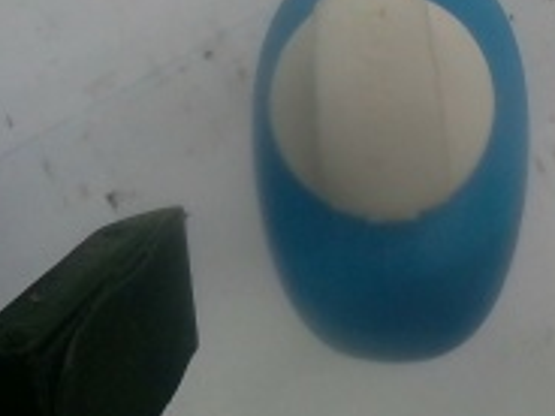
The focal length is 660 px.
* **farther item, point (514, 339) vs the blue bottle at pixel (396, 158):** Point (514, 339)
* **point (487, 381) depth value:** 27.4cm
* **direct distance the blue bottle at pixel (396, 158)–point (514, 339):** 21.0cm
